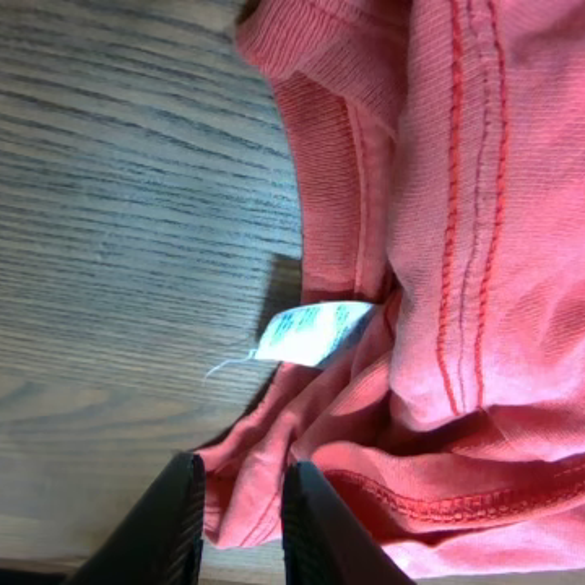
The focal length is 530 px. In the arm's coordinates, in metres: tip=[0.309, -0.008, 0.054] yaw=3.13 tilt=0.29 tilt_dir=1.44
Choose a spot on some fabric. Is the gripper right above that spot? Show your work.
Fabric: at (528, 135)
Where the gripper would land: (253, 258)
Offset right in the picture ≈ 0.046 m
Offset up in the picture ≈ 0.050 m
Picture right, in the arm's axes = (cos(yaw), sin(yaw)) = (cos(3.13), sin(3.13)) = (-1.000, 0.012)
Picture up, in the arm's axes = (-sin(yaw), cos(yaw)) = (-0.012, -1.000)
Move = offset right * picture right + offset up * picture up = 0.046 * (-1.000, 0.012) + 0.050 * (-0.012, -1.000) = (-0.047, -0.049) m
New position = tip + move = (0.309, -0.008) + (-0.047, -0.049) = (0.262, -0.057) m
Length of the move = sqrt((-0.047)^2 + (-0.049)^2) = 0.068 m
Lined up (within 0.02 m)? 0.068 >= 0.02, so no
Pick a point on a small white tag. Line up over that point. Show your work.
Small white tag: at (316, 330)
Where the gripper would land: (253, 258)
Offset right in the picture ≈ 0.018 m
Offset up in the picture ≈ -0.022 m
Picture right, in the arm's axes = (cos(yaw), sin(yaw)) = (cos(3.13), sin(3.13)) = (-1.000, 0.012)
Picture up, in the arm's axes = (-sin(yaw), cos(yaw)) = (-0.012, -1.000)
Move = offset right * picture right + offset up * picture up = 0.018 * (-1.000, 0.012) + (-0.022) * (-0.012, -1.000) = (-0.018, 0.022) m
New position = tip + move = (0.309, -0.008) + (-0.018, 0.022) = (0.291, 0.014) m
Length of the move = sqrt((-0.018)^2 + 0.022^2) = 0.028 m
Lined up before moving (within 0.02 m)? 0.028 >= 0.02, so no
